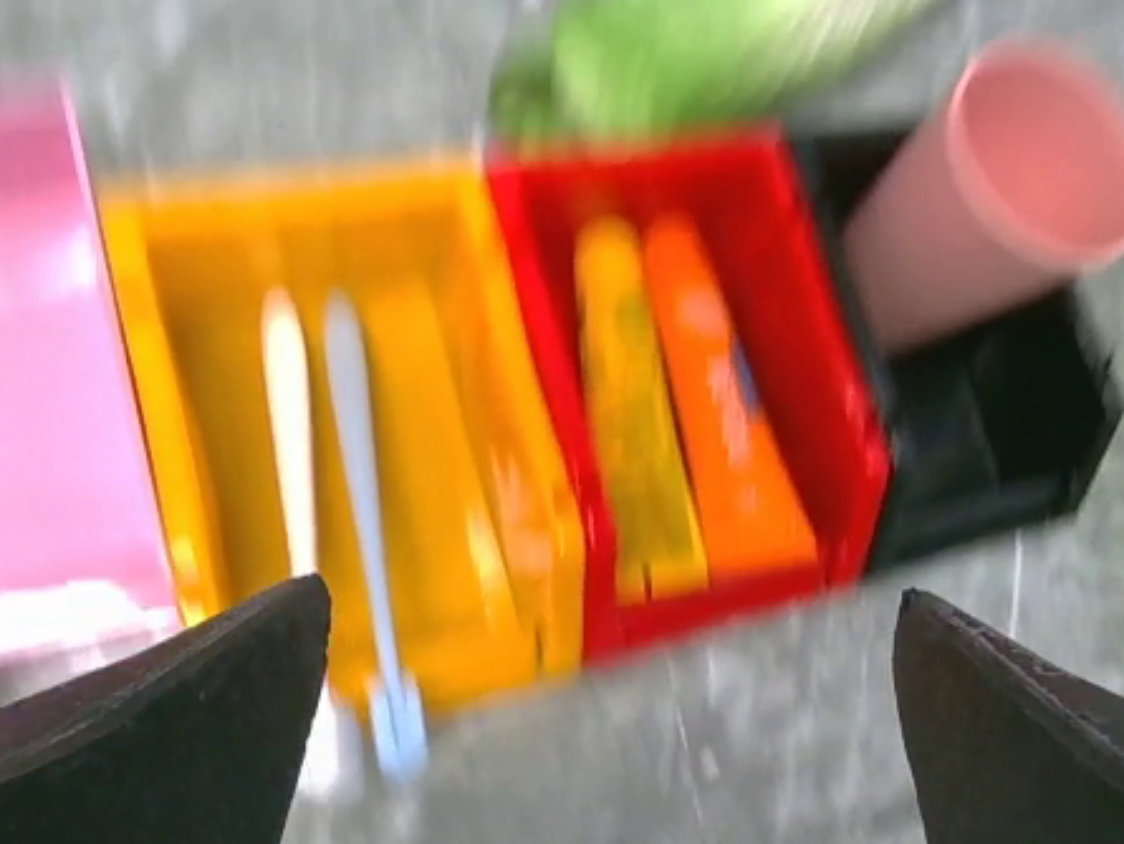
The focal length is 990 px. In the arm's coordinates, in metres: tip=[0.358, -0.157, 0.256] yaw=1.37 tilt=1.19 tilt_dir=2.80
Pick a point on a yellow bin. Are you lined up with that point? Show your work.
Yellow bin: at (481, 511)
Spot straight below the gripper: (429, 703)
Gap right in the image ≈ 0.018 m
Gap up in the image ≈ 0.076 m
Image right, in the arm's axes = (cos(yaw), sin(yaw)) = (cos(1.37), sin(1.37)) = (0.199, 0.980)
Image up, in the arm's axes = (-sin(yaw), cos(yaw)) = (-0.980, 0.199)
Move = gap right * image right + gap up * image up = 0.018 * (0.199, 0.980) + 0.076 * (-0.980, 0.199) = (-0.071, 0.033) m
New position = tip + move = (0.358, -0.157) + (-0.071, 0.033) = (0.287, -0.124) m
Distance to move = sqrt((-0.071)^2 + 0.033^2) = 0.078 m
Lined up (within 0.02 m)? 0.078 >= 0.02, so no
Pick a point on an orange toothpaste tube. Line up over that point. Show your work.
Orange toothpaste tube: at (756, 529)
Spot straight below the gripper: (429, 703)
Gap right in the image ≈ 0.118 m
Gap up in the image ≈ 0.069 m
Image right, in the arm's axes = (cos(yaw), sin(yaw)) = (cos(1.37), sin(1.37)) = (0.199, 0.980)
Image up, in the arm's axes = (-sin(yaw), cos(yaw)) = (-0.980, 0.199)
Move = gap right * image right + gap up * image up = 0.118 * (0.199, 0.980) + 0.069 * (-0.980, 0.199) = (-0.044, 0.129) m
New position = tip + move = (0.358, -0.157) + (-0.044, 0.129) = (0.314, -0.028) m
Distance to move = sqrt((-0.044)^2 + 0.129^2) = 0.136 m
Lined up before the move (within 0.02 m)? 0.136 >= 0.02, so no
